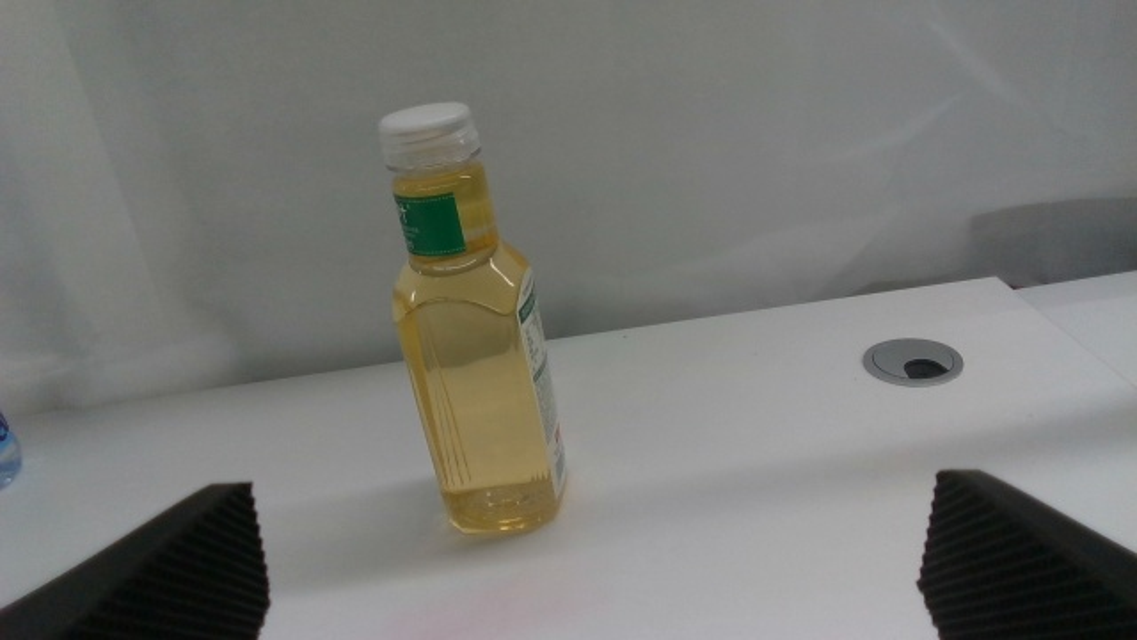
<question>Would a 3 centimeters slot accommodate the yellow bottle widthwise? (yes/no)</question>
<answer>No.</answer>
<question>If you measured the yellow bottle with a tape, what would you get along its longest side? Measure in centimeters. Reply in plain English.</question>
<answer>The overall length of the yellow bottle works out to 20.5 centimeters.</answer>
